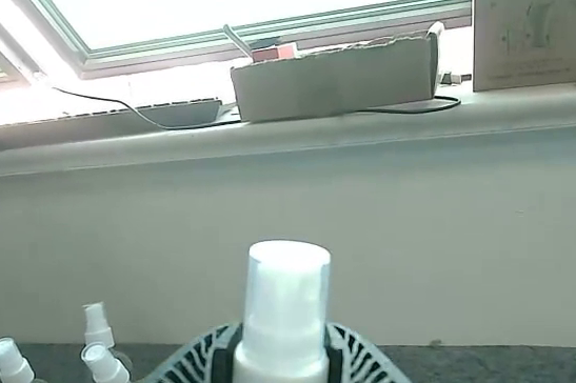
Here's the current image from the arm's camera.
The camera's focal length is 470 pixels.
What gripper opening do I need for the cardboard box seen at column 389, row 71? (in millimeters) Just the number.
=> 53
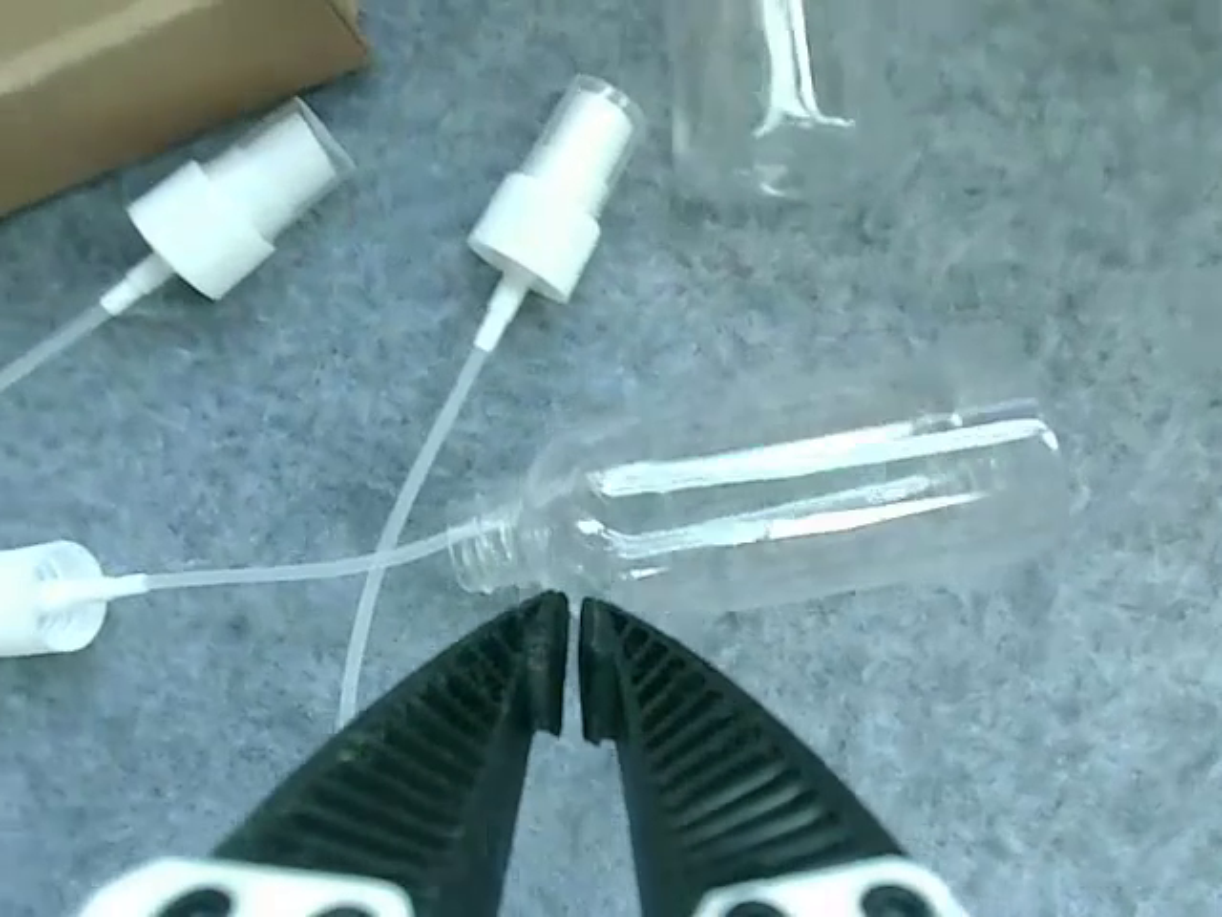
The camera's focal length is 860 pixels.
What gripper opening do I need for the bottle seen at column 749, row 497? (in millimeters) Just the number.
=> 48
